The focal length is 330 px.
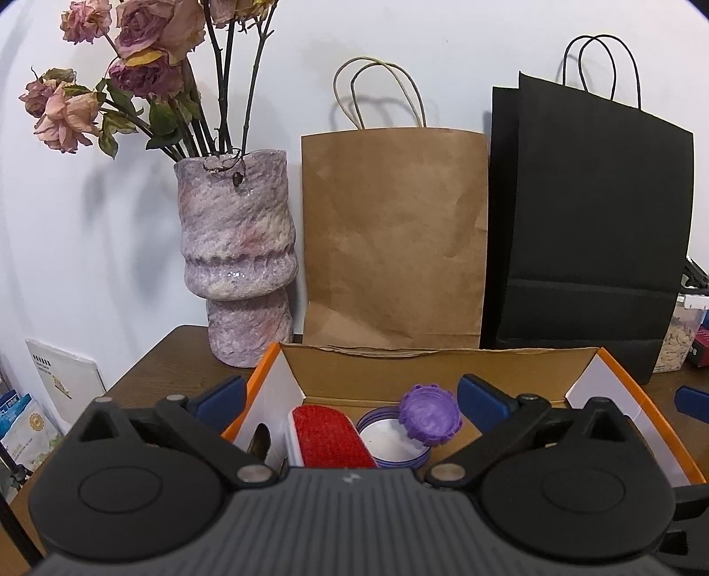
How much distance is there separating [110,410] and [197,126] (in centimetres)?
28.7

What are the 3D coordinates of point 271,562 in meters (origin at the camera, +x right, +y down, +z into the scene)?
(-0.012, 0.040, 0.036)

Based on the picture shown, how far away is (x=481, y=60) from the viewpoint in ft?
0.968

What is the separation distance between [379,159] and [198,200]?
18.2 centimetres

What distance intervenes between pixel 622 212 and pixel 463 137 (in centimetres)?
18.3

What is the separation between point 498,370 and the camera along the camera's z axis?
282 millimetres

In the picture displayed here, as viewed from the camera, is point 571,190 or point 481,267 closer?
point 571,190

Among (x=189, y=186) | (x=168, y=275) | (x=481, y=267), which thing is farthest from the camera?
(x=168, y=275)

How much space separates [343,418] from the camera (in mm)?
253

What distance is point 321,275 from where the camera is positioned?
0.374 metres

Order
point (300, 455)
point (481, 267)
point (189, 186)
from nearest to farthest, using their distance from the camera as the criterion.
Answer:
point (300, 455) → point (189, 186) → point (481, 267)

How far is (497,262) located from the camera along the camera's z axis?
312mm

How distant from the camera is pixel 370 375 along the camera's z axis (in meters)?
0.296

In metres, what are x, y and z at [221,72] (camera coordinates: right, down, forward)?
(-0.109, -0.186, 0.214)

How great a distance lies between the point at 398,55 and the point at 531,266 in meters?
0.279

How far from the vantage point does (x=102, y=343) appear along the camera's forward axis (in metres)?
0.558

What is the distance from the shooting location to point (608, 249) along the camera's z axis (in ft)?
0.842

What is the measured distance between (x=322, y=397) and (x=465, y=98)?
1.196ft

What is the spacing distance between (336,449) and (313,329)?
19.8 cm

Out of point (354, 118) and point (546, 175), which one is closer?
point (546, 175)

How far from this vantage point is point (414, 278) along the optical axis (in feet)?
1.092

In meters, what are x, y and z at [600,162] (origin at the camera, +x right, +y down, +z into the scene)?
(0.237, -0.128, 0.231)

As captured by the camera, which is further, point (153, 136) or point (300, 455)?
point (153, 136)
